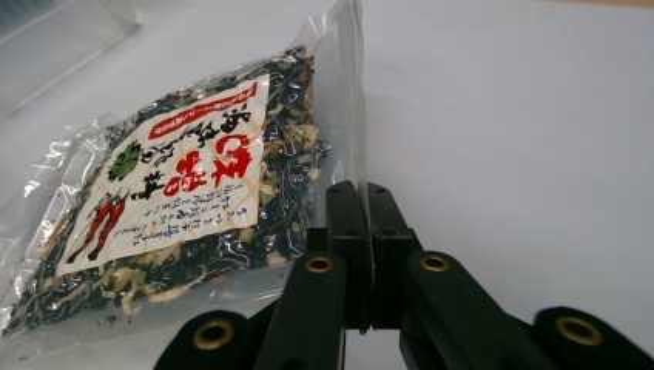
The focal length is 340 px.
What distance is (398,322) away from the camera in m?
0.081

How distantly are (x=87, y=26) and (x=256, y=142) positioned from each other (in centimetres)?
29.1

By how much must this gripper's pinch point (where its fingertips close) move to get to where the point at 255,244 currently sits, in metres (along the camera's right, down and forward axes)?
(-0.039, 0.016, 0.029)

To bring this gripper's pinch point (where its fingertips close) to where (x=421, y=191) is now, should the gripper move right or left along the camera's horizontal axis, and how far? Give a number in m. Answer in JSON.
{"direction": "right", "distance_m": 0.041}

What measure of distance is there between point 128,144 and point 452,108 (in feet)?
0.670

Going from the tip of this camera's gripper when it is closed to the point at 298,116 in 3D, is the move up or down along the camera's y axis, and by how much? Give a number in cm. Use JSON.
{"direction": "up", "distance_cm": 4.5}

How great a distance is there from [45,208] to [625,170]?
34.3 cm

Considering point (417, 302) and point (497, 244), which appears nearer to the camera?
point (417, 302)

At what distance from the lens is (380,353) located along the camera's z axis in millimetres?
135

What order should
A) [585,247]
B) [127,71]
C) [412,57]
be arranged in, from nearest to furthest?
[585,247] → [412,57] → [127,71]

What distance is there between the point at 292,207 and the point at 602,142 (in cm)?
16.1

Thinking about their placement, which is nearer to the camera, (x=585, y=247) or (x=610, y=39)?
(x=585, y=247)

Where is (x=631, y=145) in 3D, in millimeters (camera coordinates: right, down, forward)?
(152, -20, 165)

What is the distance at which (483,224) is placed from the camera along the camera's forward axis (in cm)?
15.8

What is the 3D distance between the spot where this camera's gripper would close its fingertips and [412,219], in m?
0.065

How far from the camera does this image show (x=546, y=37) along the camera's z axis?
0.226 m

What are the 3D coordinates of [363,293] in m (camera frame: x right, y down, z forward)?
(0.009, 0.026, 0.080)

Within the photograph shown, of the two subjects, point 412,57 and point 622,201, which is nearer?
point 622,201

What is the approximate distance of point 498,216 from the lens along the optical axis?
6.23 inches

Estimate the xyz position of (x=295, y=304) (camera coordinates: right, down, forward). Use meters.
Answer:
(-0.005, 0.021, 0.060)

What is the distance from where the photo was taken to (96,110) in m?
0.288

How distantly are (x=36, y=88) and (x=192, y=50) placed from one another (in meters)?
0.154

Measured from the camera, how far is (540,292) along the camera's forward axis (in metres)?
0.135

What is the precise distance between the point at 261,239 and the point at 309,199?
0.032 m

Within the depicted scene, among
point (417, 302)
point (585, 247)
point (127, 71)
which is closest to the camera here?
point (417, 302)

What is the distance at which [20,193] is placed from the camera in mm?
243

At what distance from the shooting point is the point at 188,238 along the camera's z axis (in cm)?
15.5
